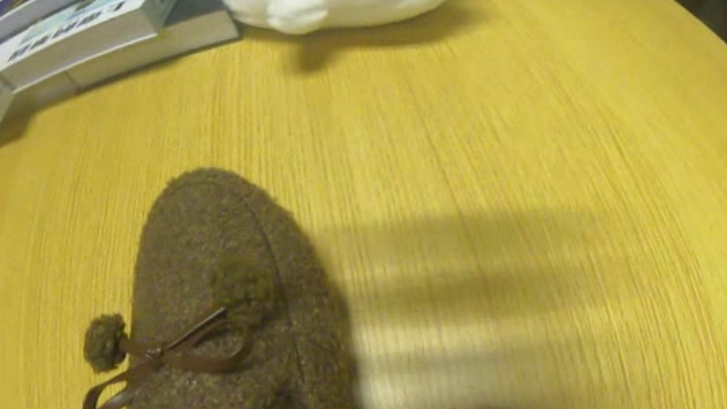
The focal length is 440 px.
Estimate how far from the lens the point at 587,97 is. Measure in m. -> Roughly 0.249m.
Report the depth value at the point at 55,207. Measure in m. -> Roughly 0.268m.
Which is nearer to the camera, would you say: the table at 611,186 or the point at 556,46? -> The table at 611,186.
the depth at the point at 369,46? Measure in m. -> Roughly 0.299m.
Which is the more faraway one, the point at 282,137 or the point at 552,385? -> The point at 282,137.
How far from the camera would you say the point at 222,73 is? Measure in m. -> Roughly 0.310m.
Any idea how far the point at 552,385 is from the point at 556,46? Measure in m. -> Roughly 0.257m.
